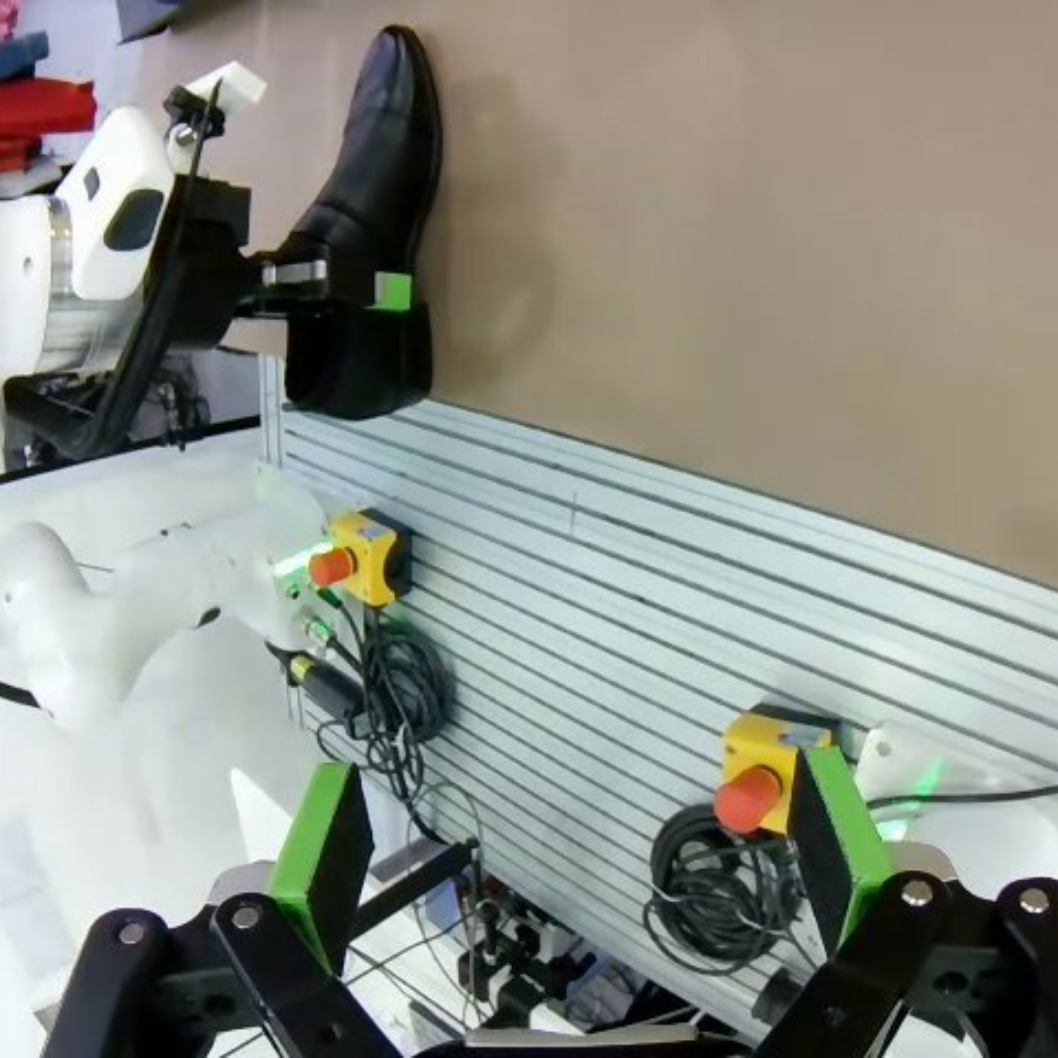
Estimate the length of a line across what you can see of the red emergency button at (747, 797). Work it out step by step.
Real size ≈ 5.0 cm
Edges: (722, 823), (772, 773)
Size in pixels = √((772 - 722)² + (823 - 773)²) = 71 px
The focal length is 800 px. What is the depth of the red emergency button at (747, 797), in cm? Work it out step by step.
Depth = focal length × real size / size in pixels = 800 × 5.0 / 71 = 56.3 cm
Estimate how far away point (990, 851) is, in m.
0.455
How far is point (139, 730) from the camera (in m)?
1.198
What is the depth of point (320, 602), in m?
0.907
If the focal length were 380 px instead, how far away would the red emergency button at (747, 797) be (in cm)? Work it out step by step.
Depth = focal length × real size / size in pixels = 380 × 5.0 / 71 = 26.8 cm
